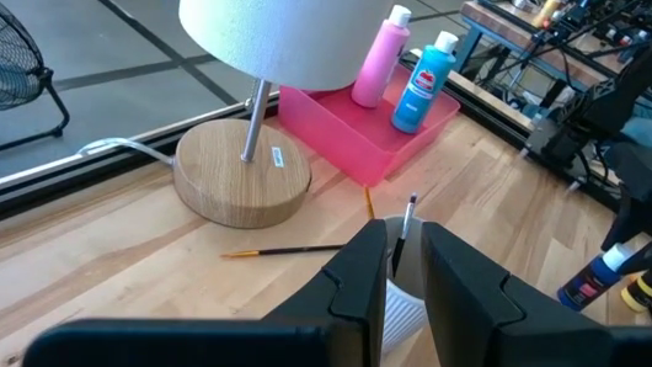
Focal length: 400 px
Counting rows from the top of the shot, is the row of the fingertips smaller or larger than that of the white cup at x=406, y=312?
The row number is smaller for the fingertips.
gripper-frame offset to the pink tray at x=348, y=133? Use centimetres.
Using the gripper's own axes, the move from the fingertips to the pink tray at x=348, y=133 is 3.3 cm left, 6.3 cm down and 38.1 cm forward.
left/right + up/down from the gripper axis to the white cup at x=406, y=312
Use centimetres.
The in-plane displacement from the gripper axis to the white cup at x=406, y=312 amounts to 1.7 cm right and 12.9 cm down.
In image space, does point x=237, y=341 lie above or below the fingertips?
Point x=237, y=341 appears below the fingertips in the photo.
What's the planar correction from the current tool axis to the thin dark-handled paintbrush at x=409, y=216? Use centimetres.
The in-plane displacement from the gripper axis to the thin dark-handled paintbrush at x=409, y=216 amounts to 2.4 cm right and 8.8 cm down.
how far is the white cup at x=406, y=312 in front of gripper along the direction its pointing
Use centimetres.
Around 13.2 cm forward.
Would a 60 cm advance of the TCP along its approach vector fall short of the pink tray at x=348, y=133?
No.
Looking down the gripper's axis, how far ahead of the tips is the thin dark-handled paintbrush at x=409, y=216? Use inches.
7.9 in or so.
